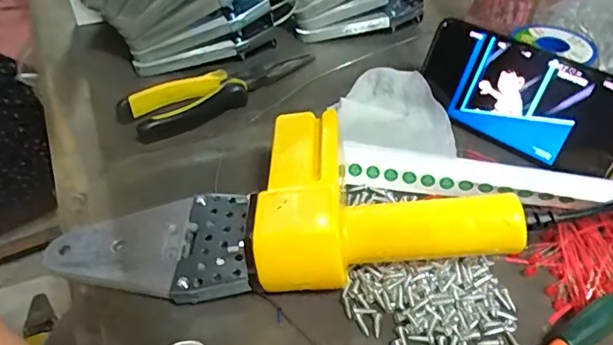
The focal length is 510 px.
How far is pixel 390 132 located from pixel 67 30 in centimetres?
37.7

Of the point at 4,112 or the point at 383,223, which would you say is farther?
the point at 4,112

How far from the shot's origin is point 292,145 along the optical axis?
315 mm

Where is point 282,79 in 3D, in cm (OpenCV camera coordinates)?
(-2.3, -8.7, 47.5)

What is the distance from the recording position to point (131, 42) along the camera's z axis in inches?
17.64

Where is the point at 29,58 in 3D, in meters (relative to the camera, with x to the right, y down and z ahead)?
(-0.407, -0.167, 0.746)

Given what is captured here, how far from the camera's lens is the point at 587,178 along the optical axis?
1.156ft

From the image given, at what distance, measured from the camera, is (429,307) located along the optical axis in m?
0.290

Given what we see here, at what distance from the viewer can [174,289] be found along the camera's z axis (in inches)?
11.09

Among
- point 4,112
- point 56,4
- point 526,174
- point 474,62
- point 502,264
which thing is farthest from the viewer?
point 4,112

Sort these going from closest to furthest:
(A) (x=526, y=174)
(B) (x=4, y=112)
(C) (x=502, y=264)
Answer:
1. (C) (x=502, y=264)
2. (A) (x=526, y=174)
3. (B) (x=4, y=112)

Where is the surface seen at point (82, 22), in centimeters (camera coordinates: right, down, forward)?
(-23.6, -15.7, 53.3)

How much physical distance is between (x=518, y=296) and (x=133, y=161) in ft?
0.924

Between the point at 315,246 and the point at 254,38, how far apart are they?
271 millimetres

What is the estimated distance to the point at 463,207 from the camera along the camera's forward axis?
274 mm

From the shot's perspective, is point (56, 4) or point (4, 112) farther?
point (4, 112)

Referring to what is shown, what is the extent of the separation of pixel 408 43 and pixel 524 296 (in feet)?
0.927

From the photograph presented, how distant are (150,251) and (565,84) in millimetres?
311

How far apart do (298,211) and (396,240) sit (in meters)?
0.056

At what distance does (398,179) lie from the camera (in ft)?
1.190

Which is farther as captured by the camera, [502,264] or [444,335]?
[502,264]

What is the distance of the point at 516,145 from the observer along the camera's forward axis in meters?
0.393

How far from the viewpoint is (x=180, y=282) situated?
28.0 centimetres
